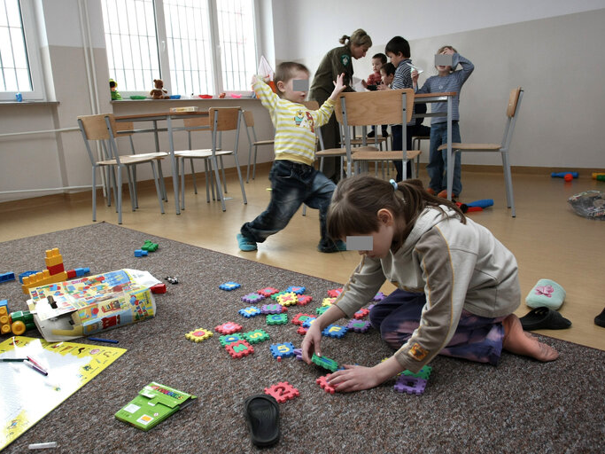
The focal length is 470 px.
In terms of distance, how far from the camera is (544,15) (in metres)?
4.44

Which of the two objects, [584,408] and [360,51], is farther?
[360,51]

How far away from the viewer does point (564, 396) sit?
1.11m

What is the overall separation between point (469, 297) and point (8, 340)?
142cm

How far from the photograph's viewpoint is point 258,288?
190 centimetres

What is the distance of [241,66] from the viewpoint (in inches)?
244

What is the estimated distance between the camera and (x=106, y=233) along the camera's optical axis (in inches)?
117

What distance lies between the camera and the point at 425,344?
1.07 meters

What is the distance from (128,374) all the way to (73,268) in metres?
1.19

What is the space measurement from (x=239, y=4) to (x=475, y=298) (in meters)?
5.87

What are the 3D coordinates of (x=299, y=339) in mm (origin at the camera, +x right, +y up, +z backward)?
(-9, -349, -1455)

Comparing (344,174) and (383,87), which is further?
(383,87)

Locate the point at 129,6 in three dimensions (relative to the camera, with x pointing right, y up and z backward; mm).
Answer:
(-1823, 2322, -4881)

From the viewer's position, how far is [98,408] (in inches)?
44.7

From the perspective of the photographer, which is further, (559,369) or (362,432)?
(559,369)

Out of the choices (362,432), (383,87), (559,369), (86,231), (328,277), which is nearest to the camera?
(362,432)

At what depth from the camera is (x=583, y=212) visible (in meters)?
2.94

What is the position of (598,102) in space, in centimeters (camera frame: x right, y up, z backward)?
(271, 114, -434)

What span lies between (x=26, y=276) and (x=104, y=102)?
2778 mm

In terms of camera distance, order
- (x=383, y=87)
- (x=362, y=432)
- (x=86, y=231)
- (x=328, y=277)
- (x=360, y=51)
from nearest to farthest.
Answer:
1. (x=362, y=432)
2. (x=328, y=277)
3. (x=86, y=231)
4. (x=360, y=51)
5. (x=383, y=87)

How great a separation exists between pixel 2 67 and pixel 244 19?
320 cm

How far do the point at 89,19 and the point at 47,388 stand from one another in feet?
13.4

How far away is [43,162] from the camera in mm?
4154
